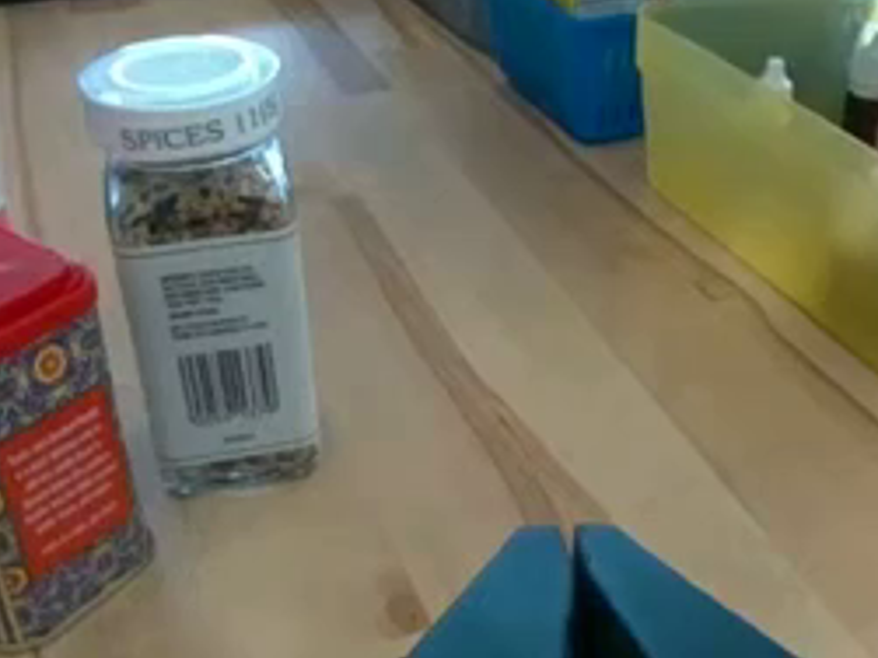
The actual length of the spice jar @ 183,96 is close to 11 cm.
